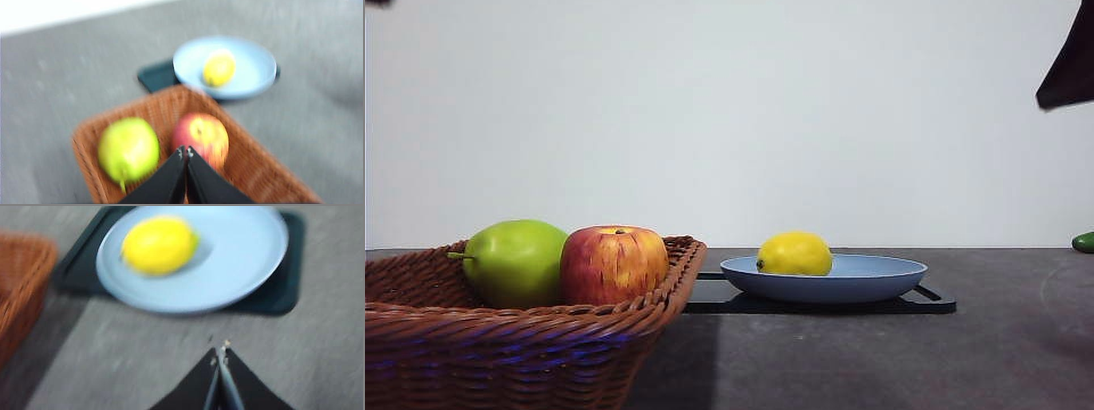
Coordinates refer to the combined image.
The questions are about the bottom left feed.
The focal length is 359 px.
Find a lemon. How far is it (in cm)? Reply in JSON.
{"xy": [156, 245], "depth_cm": 34.9}
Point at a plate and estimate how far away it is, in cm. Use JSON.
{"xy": [238, 250], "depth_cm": 40.2}
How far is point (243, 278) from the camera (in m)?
0.369
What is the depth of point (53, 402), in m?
0.304
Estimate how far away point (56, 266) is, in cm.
42.7
